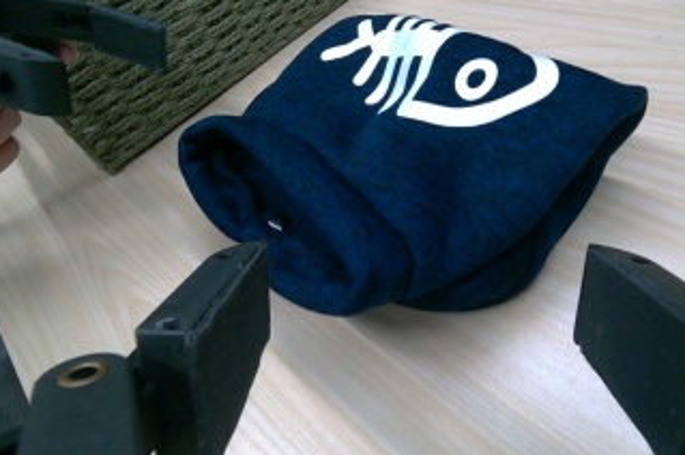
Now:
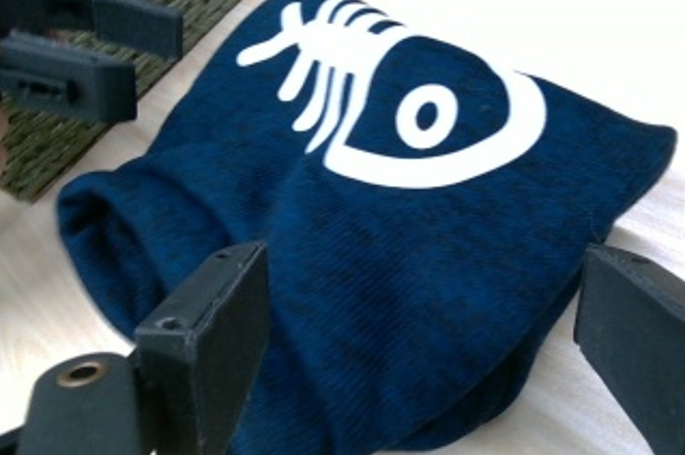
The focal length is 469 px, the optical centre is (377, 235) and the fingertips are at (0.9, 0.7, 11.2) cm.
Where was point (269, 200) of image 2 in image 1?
[351, 140]
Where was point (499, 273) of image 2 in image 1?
[529, 166]
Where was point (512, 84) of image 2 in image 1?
[536, 57]
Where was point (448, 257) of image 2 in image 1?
[491, 164]
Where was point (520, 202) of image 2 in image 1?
[543, 125]
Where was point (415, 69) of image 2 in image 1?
[468, 50]
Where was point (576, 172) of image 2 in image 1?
[581, 106]
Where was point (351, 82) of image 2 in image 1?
[418, 61]
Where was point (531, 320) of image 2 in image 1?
[553, 195]
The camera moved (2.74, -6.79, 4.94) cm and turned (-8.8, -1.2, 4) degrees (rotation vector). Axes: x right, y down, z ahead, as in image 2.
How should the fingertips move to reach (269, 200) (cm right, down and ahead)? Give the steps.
Match in image 1: (351, 140)
Lens distortion: small
With the camera's turn undone = (351, 140) rotated by (8.8, 1.2, -4) degrees = (350, 64)
Shift in y = 64 − 200 = -136 px
Pixels from centre = 64 − 235 = -171 px
Depth = (focal length × move down − pixels from centre × move ahead) / shift = (469 × (-6.79) − (-171) × 4.94) / (-136) = (-3184.51 − (-844.74)) / (-136) = -2339.77 / (-136) = 17.2 cm
Right of the camera = (x − centre x) × depth / focal length = (269 − 377) × 17.2 / 469 = -4.0 cm
Down from the camera = (y − centre y) × depth / focal length = (200 − 235) × 17.2 / 469 = -1.3 cm
Offset = (right, down, depth) − fingertips = (-4.0, -1.3, 17.2) − (0.9, 0.7, 11.2) = (-4.9, -2.0, 6.0) cm
Would the fingertips close on that exact spot? no
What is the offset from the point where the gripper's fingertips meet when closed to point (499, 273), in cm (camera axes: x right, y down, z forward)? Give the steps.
Match in image 1: (529, 166)
Lens distortion: small
With the camera's turn undone = (529, 166) rotated by (8.8, 1.2, -4) degrees = (538, 78)
Shift in y = 78 − 273 = -195 px
Pixels from centre = 78 − 235 = -157 px
Depth = (focal length × move down − pixels from centre × move ahead) / shift = (469 × (-6.79) − (-157) × 4.94) / (-195) = (-3184.51 − (-775.58)) / (-195) = -2408.93 / (-195) = 12.4 cm
Right of the camera = (x − centre x) × depth / focal length = (499 − 377) × 12.4 / 469 = 3.2 cm
Down from the camera = (y − centre y) × depth / focal length = (273 − 235) × 12.4 / 469 = 1.0 cm
Offset = (right, down, depth) − fingertips = (3.2, 1.0, 12.4) − (0.9, 0.7, 11.2) = (2.3, 0.3, 1.2) cm
Would the fingertips close on that exact spot? maybe
